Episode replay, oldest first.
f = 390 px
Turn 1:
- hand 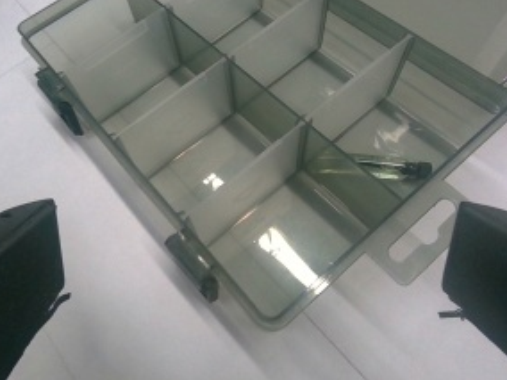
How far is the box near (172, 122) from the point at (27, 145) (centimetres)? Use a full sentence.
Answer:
The distance separating the box near (172, 122) and the point at (27, 145) is roughly 9.6 centimeters.
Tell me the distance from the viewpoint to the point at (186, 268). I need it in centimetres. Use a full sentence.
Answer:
In this image, the depth of the point at (186, 268) is roughly 14.7 centimeters.
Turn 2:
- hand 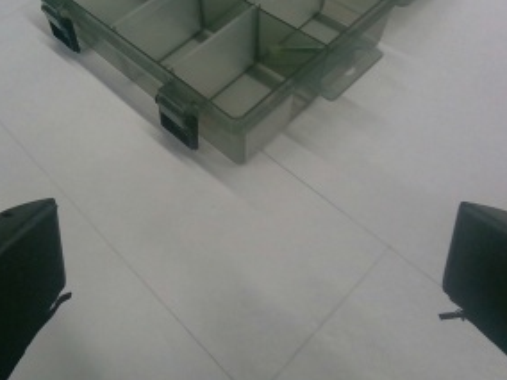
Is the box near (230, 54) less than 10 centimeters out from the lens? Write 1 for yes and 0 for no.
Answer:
0
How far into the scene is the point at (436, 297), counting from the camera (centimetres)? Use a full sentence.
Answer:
By my estimate, the point at (436, 297) is 17.8 centimeters from the camera.
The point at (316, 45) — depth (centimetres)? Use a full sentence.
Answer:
From where the picture was taken, the point at (316, 45) is about 19.7 centimeters away.
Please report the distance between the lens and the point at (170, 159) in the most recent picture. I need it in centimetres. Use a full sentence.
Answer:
The point at (170, 159) in the most recent picture lies at roughly 21.2 centimeters from the camera.
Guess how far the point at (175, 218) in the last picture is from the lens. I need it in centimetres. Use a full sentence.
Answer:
The depth of the point at (175, 218) in the last picture is 19.5 centimeters.
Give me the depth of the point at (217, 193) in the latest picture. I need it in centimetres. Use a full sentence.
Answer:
The picture puts the point at (217, 193) in the latest picture at a depth of 20.2 centimeters.
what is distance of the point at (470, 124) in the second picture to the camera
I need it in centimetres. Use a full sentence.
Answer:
The picture puts the point at (470, 124) in the second picture at a depth of 22.3 centimeters.
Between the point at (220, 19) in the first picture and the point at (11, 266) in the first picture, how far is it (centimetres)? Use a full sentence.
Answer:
The straight-line distance between the point at (11, 266) in the first picture and the point at (220, 19) in the first picture is 19.7 centimeters.
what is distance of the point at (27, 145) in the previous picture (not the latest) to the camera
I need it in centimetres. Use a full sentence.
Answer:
The distance between the lens and the point at (27, 145) in the previous picture (not the latest) is 20.7 centimeters.
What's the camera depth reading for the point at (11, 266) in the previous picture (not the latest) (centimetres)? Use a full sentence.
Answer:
The picture puts the point at (11, 266) in the previous picture (not the latest) at a depth of 6.6 centimeters.
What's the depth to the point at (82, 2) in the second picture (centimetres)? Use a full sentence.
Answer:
The point at (82, 2) in the second picture has a depth from the camera of 23.0 centimeters.
